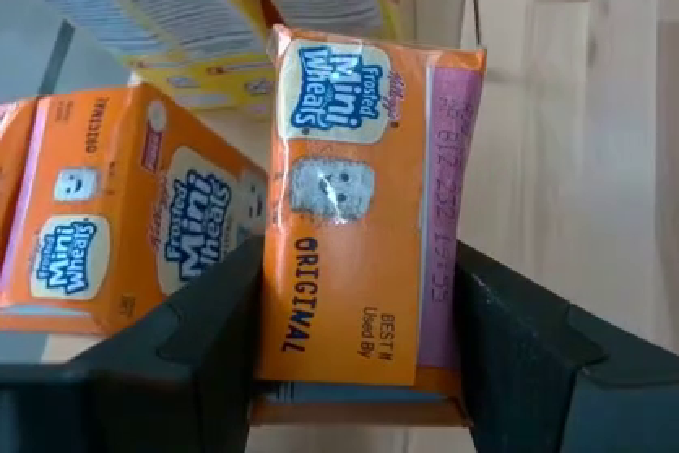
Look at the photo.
Q1. Could a parallel gripper set to 2 centimetres close around the orange-red cereal box at 376,98? Write 1 for yes and 0 for no.
A1. 0

Q2. What does the orange-red cereal box at 376,98 measure lengthwise? Give it in cm. A rough figure will do.
A2. My estimate is 6 centimetres.

Q3. Estimate the distance from the camera to the orange-red cereal box at 376,98. Give it in cm. A rough figure will do.
A3. Maybe 10 centimetres.

